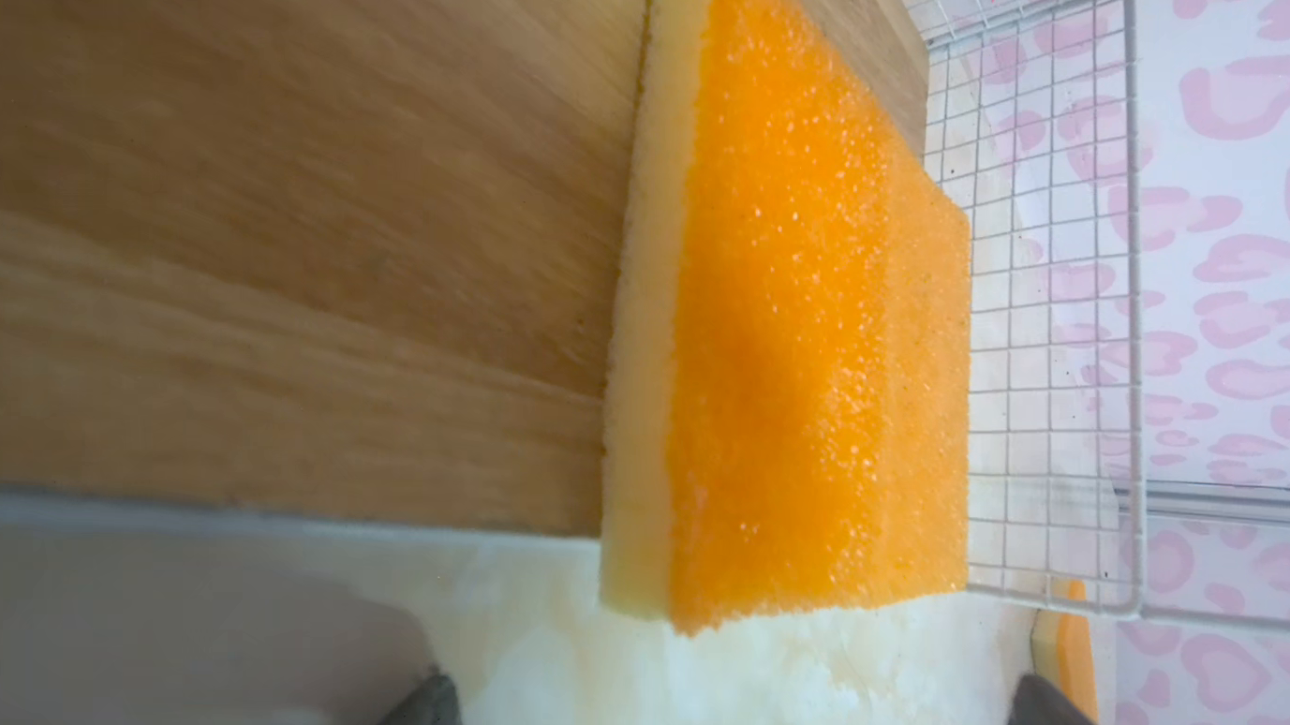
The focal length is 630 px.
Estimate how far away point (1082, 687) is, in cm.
41.4
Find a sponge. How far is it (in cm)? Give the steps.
Position in the image: (793, 299)
Edges: (782, 611), (793, 3)
Apparent size = sqrt((793 - 782)^2 + (611 - 3)^2) = 608 px
Real size: about 11.5 cm
Distance = focal length * real size / apparent size = 630 * 11.5 / 608 = 11.9 cm
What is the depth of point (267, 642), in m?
0.081
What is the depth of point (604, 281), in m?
0.114
